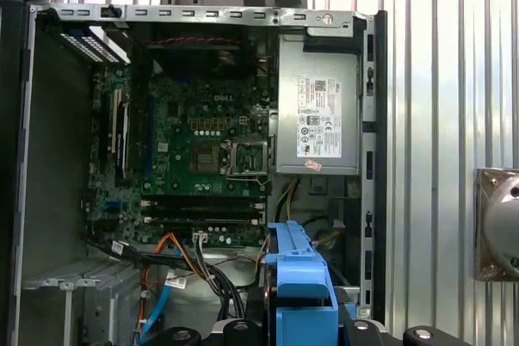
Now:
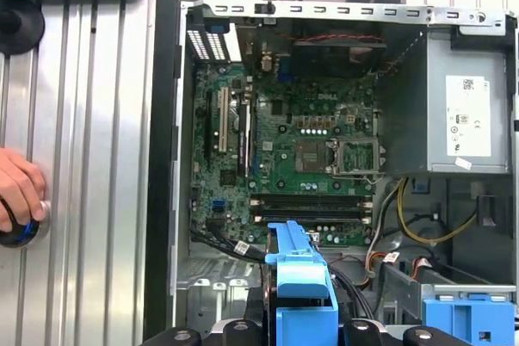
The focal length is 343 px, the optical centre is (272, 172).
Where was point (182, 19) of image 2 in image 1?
[32, 23]
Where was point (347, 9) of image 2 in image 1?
[192, 12]
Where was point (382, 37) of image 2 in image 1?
[237, 39]
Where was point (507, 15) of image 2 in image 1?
[355, 17]
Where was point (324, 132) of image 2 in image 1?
[217, 133]
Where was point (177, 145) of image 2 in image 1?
[24, 147]
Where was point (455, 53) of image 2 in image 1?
[308, 55]
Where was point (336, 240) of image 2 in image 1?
[229, 241]
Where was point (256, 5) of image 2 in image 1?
[103, 9]
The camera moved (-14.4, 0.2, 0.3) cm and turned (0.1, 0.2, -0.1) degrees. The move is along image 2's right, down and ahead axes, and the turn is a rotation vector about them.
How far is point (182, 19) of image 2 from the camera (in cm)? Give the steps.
Same point in image 1: (32, 23)
Lens distortion: small
Without the rotation = (32, 23) rotated by (-0.1, -0.2, 0.1) degrees = (31, 23)
Disparity in x = 31 - 182 = -151 px
Pixels from centre = 31 - 272 = -241 px
Depth = (focal length · move right - pixels from centre · move ahead) / disparity = (343 · (-14.4) - (-241) · 0.3) / (-151) = (-4939.2 - (-72.3)) / (-151) = -4866.9 / (-151) = 32.2 cm
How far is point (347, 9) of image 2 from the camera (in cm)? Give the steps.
Same point in image 1: (192, 12)
Lens distortion: small
Without the rotation = (192, 12) rotated by (-0.1, -0.2, 0.1) degrees = (191, 12)
Disparity in x = 191 - 347 = -156 px
Pixels from centre = 191 - 272 = -81 px
Depth = (focal length · move right - pixels from centre · move ahead) / disparity = (343 · (-14.4) - (-81) · 0.3) / (-156) = (-4939.2 - (-24.3)) / (-156) = -4914.9 / (-156) = 31.5 cm
